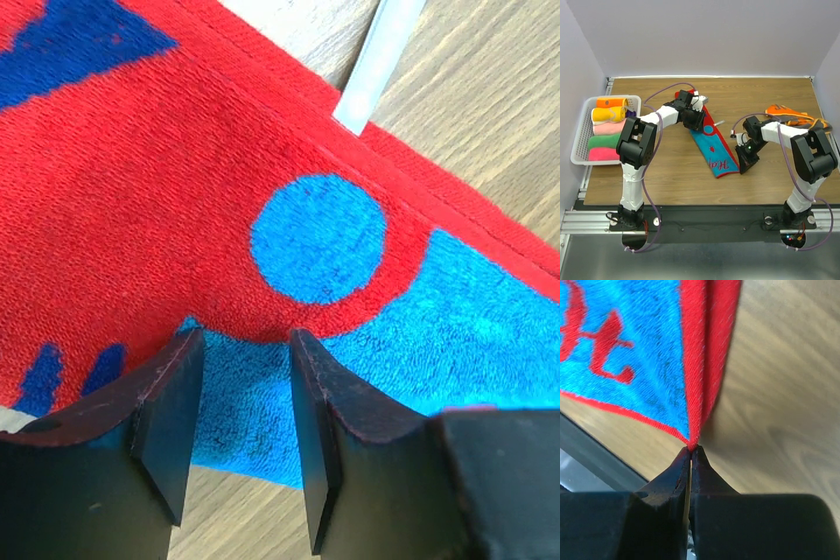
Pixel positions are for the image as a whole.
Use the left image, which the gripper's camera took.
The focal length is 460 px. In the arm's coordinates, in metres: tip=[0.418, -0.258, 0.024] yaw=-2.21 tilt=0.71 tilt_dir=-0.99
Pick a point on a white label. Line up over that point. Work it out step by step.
White label: at (376, 64)
Spot straight below the gripper: (242, 333)
Offset right in the picture: about 0.044 m
Offset up in the picture: about 0.085 m
Picture right, in the arm's axes = (cos(yaw), sin(yaw)) = (cos(-2.21), sin(-2.21)) = (-0.597, -0.803)
Picture up, in the arm's axes = (-sin(yaw), cos(yaw)) = (0.803, -0.597)
Move = offset right * picture right + offset up * picture up = 0.044 * (-0.597, -0.803) + 0.085 * (0.803, -0.597) = (0.042, -0.086) m
Goal = tip + move = (0.418, -0.258) + (0.042, -0.086) = (0.460, -0.344) m
Distance to move = sqrt(0.042^2 + (-0.086)^2) = 0.096 m
Already lined up (within 0.02 m)? 0.096 >= 0.02, so no
